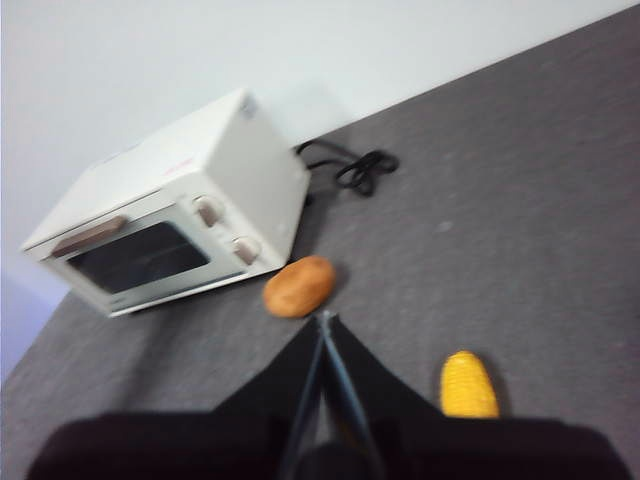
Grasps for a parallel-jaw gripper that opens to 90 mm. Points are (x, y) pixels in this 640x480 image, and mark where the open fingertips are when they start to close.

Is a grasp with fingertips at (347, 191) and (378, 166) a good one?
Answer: No

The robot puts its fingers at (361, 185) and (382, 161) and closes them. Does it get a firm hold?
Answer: No

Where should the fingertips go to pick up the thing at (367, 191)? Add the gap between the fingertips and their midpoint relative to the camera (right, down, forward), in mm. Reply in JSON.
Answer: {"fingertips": [[347, 179], [379, 177]], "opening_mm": 62, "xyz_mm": [53, -90, 676]}

